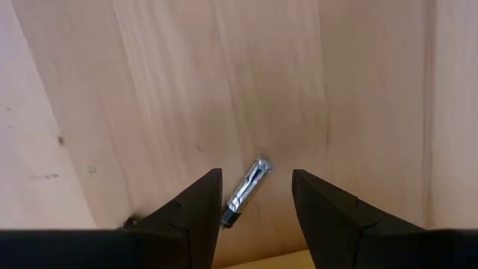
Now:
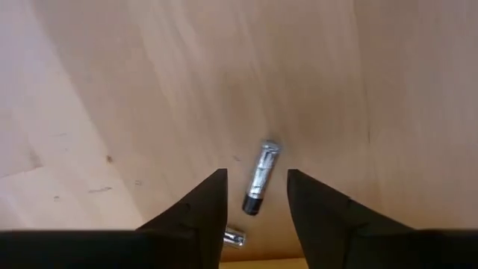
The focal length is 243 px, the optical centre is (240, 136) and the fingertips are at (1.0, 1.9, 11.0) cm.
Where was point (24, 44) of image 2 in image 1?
out of view
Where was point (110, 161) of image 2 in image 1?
[62, 143]
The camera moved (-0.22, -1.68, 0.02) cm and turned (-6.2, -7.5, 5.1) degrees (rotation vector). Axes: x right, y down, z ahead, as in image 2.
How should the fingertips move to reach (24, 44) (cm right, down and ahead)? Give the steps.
Same point in image 1: out of view, so can't triangulate
Depth ≈ 11.9 cm
Right of the camera ≈ -10.8 cm
Down from the camera ≈ -4.6 cm
Offset = (right, down, depth) - fingertips = (-10.8, -4.6, 11.9) - (1.0, 1.9, 11.0) = (-11.8, -6.5, 0.9) cm
Between the fingers? no
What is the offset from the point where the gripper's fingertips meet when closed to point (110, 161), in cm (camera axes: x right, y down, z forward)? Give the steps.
Same point in image 1: (62, 143)
Lens distortion: small
Corrected for the turn = (62, 143) rotated by (6.2, 7.5, -5.1) degrees = (107, 130)
Disparity in y = 130 - 161 = -31 px
Pixels from centre = 130 - 136 = -6 px
Depth = (focal length · move down - pixels from centre · move ahead) / disparity = (243 · (-1.68) - (-6) · 0.02) / (-31) = (-408.24 - (-0.12)) / (-31) = -408.12 / (-31) = 13.2 cm
Right of the camera = (x - centre x) · depth / focal length = (110 - 240) · 13.2 / 243 = -7.1 cm
Down from the camera = (y - centre y) · depth / focal length = (161 - 136) · 13.2 / 243 = 1.4 cm
Offset = (right, down, depth) - fingertips = (-7.1, 1.4, 13.2) - (1.0, 1.9, 11.0) = (-8.1, -0.5, 2.2) cm
Between the fingers? no
